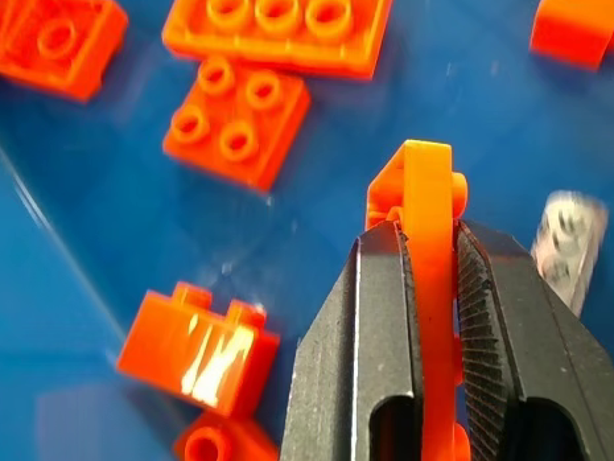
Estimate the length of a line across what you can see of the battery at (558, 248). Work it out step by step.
Actual size ≈ 1.3 cm
Edge pixels: (534, 241), (596, 259)
Size in pixels = √((596 − 534)² + (259 − 241)²) = 65 px
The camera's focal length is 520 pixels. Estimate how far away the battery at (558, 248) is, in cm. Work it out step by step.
Depth = focal length × actual size ÷ size in pixels = 520 × 1.3 ÷ 65 = 10.4 cm
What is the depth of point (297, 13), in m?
0.145
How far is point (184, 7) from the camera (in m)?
0.151
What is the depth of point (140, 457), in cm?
12.2
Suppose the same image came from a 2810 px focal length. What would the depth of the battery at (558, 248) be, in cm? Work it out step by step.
Depth = focal length × actual size ÷ size in pixels = 2810 × 1.3 ÷ 65 = 56.2 cm
